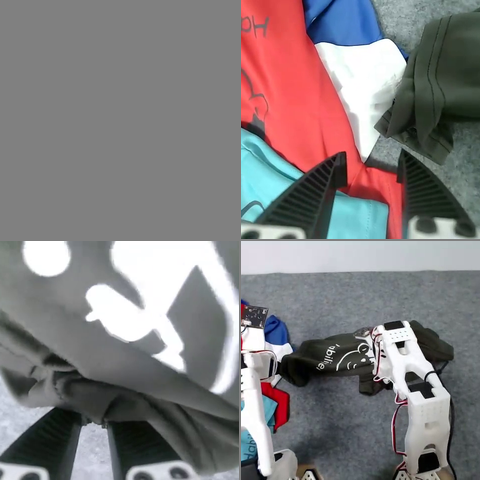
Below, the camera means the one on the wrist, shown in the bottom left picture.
camera proximity the spot at 168,462 vs the spot at 167,424 ... the spot at 168,462
farther from lens, the spot at 22,390 or the spot at 151,463 ... the spot at 22,390
camera depth of the spot at 163,443 ... 9 centimeters
spatial distance the spot at 151,463 to the spot at 22,390 ... 7 centimeters
the spot at 129,453 z-depth ... 9 centimeters
the spot at 5,458 depth estimate ... 8 centimeters
